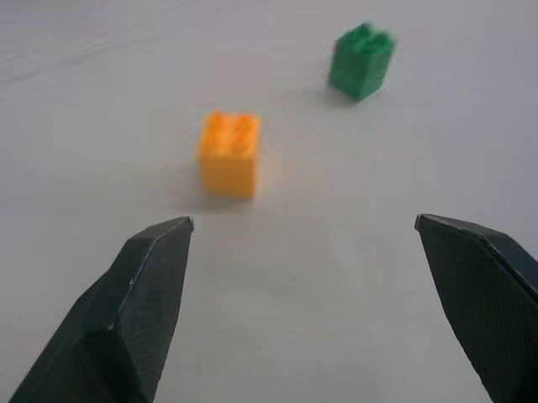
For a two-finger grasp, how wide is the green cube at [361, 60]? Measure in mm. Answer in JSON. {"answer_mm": 39}
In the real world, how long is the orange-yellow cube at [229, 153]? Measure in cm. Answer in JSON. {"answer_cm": 4.5}
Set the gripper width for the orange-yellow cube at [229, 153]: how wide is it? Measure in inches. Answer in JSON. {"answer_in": 1.1}
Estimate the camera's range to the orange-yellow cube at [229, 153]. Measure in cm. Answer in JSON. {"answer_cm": 16.0}
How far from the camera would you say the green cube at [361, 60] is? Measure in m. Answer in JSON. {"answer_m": 0.209}
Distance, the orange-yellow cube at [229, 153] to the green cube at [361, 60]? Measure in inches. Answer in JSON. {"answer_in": 4.5}
